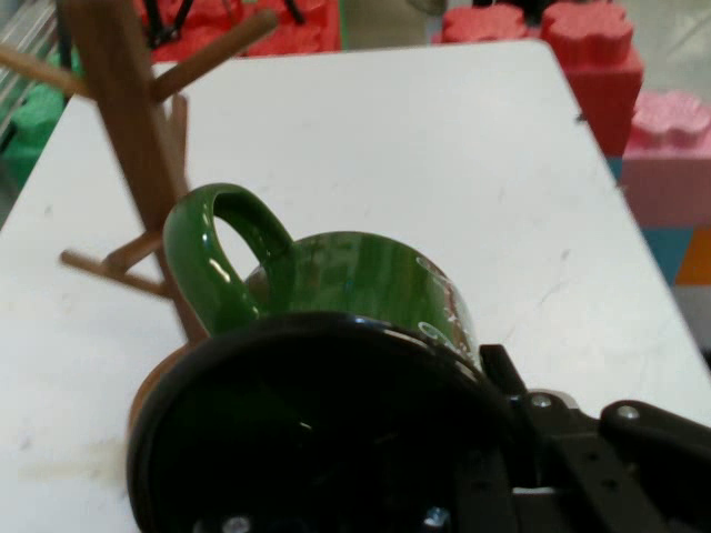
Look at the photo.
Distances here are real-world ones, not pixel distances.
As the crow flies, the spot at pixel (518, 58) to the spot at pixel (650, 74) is 131.2 cm.
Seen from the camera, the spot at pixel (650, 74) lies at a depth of 195.5 cm.
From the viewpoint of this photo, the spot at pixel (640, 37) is 211.8 cm away.
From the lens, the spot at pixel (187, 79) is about 27.7 cm away.
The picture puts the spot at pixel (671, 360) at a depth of 49.7 cm.
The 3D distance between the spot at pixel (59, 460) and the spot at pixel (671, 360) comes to 44.5 cm.
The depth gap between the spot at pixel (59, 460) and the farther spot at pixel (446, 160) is 22.6 cm.
